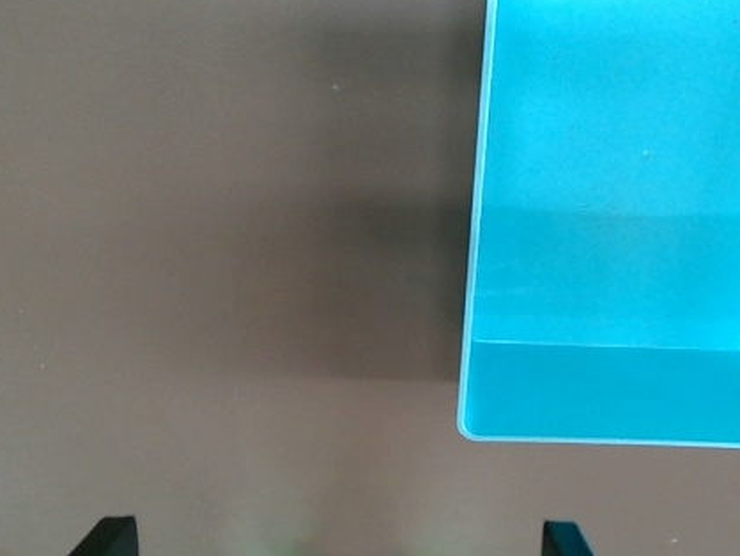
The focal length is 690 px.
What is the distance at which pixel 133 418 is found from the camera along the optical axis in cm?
57.3

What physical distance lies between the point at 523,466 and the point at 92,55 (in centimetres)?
44.7

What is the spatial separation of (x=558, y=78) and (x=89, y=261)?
351mm

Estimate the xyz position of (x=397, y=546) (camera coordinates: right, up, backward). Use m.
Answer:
(0.026, -0.247, -0.625)

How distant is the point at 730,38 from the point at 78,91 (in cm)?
40.9

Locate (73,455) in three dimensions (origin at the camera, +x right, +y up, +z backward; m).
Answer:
(-0.257, -0.155, -0.597)

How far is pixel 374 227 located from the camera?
0.479 m

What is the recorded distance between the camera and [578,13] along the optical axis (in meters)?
0.408

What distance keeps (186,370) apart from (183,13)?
268 mm

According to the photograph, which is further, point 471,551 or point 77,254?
point 471,551

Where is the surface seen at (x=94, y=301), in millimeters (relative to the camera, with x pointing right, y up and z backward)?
(-207, -18, -522)

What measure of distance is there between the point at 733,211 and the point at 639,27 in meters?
0.144

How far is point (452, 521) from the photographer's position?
1.986 ft

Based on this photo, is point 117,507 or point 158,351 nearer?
point 158,351

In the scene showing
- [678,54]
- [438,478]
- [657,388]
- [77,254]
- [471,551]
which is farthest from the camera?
[471,551]

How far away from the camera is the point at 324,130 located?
450 millimetres

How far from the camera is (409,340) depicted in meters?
0.520

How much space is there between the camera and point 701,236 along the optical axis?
467 mm

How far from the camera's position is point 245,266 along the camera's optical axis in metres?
0.500

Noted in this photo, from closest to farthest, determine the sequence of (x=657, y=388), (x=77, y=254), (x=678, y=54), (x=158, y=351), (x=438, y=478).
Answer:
(x=678, y=54), (x=657, y=388), (x=77, y=254), (x=158, y=351), (x=438, y=478)

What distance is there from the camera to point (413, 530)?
0.614 meters

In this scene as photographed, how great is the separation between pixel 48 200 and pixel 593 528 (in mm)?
520

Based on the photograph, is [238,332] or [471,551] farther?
[471,551]
